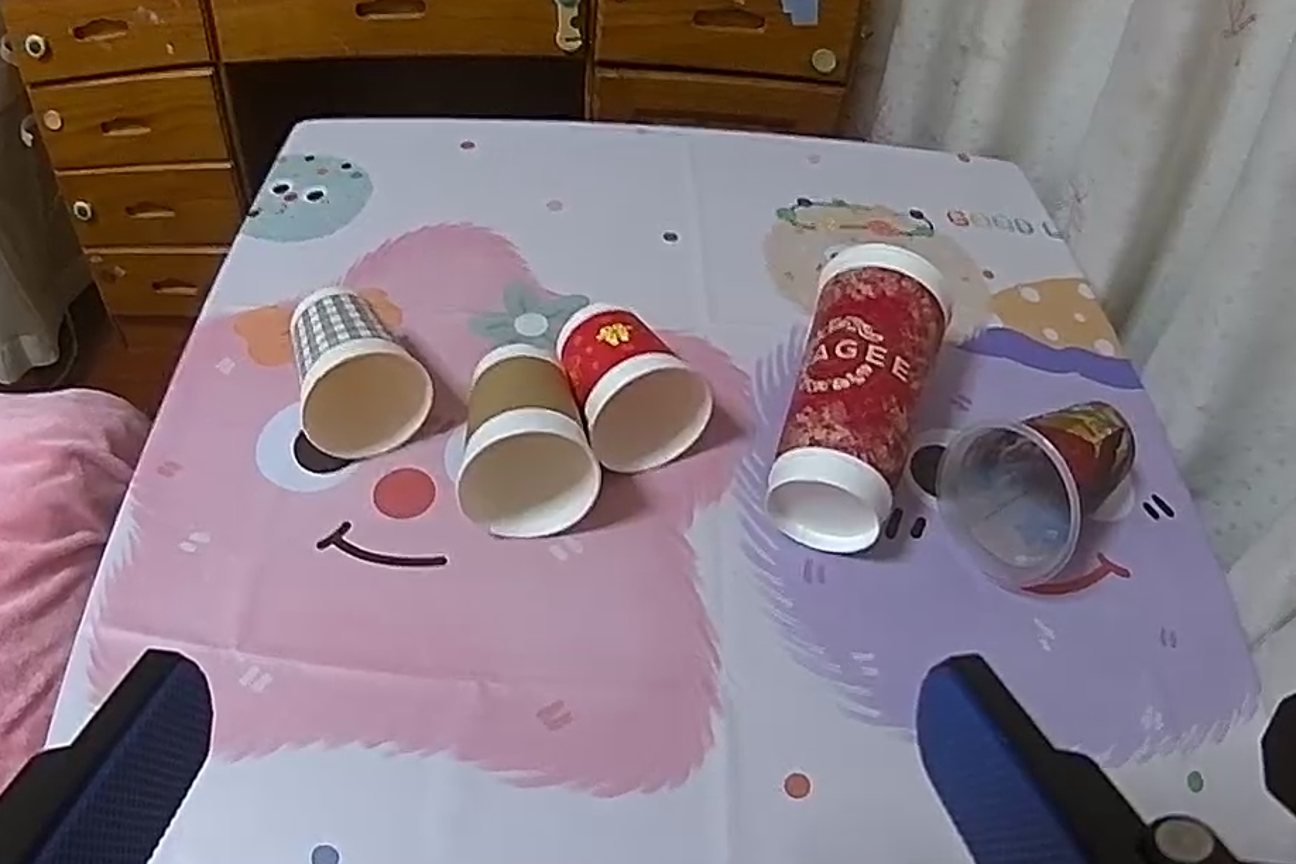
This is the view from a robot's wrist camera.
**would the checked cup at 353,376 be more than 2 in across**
Yes.

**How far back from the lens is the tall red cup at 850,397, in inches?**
I'd estimate 17.6 in.

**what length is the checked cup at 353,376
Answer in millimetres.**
It measures roughly 102 mm.

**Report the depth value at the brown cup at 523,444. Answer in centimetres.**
It's 43.3 cm away.

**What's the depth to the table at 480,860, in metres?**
Close to 0.349 m.

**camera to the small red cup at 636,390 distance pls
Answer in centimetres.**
Depth: 46.3 cm.

